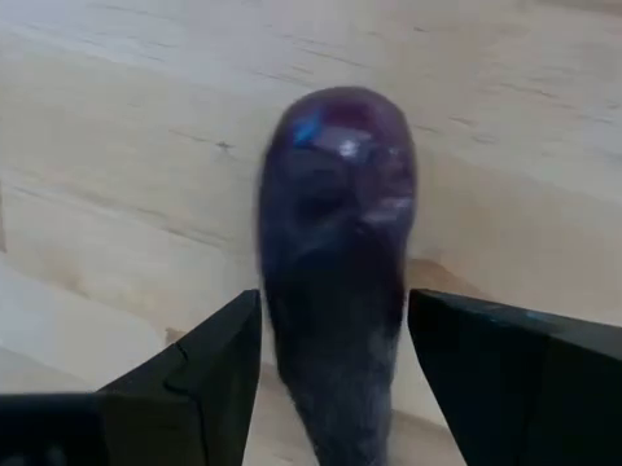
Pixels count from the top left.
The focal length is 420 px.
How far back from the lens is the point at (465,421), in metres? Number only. 0.081
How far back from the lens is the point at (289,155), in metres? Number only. 0.103
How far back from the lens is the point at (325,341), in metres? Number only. 0.114
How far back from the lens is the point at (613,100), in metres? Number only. 0.100
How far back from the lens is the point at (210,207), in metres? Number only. 0.133
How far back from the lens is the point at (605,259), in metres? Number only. 0.114
